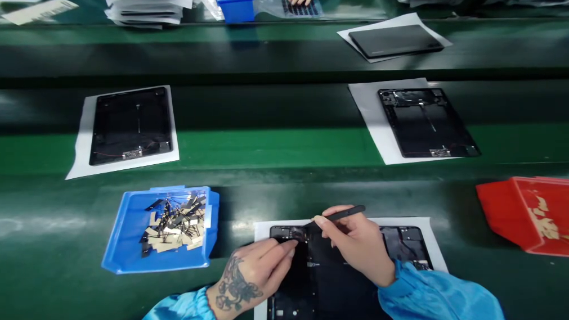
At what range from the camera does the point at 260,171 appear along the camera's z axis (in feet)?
1.128

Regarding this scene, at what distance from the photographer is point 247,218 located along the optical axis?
30.6 centimetres

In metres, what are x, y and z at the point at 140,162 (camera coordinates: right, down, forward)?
(-0.291, 0.007, 0.353)

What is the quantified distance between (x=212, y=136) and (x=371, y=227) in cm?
36.2

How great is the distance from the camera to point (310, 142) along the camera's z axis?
1.246 feet

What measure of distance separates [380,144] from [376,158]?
0.154 feet

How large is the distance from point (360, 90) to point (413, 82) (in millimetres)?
144

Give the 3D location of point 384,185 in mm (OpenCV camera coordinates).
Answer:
(183, 62, 336)

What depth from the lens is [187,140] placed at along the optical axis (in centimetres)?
38.2

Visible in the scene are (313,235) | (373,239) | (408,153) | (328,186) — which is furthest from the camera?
(408,153)

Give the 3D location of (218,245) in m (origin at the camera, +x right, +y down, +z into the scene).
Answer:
(-0.107, 0.183, 0.292)

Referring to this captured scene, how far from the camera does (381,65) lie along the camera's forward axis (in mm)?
753

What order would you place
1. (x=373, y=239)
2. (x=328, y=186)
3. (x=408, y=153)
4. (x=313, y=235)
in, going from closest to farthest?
(x=373, y=239) < (x=313, y=235) < (x=328, y=186) < (x=408, y=153)

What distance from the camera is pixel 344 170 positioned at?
0.346m

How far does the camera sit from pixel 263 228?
0.971ft

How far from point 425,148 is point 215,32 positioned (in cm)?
79.0

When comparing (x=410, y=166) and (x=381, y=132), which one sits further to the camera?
(x=381, y=132)

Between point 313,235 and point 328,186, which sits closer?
point 313,235

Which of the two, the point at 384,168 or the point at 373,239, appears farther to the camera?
the point at 384,168

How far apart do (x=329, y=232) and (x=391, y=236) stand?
0.123 m

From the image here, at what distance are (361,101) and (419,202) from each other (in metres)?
0.306

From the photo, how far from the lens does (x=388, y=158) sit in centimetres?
36.5

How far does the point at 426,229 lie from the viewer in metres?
0.300
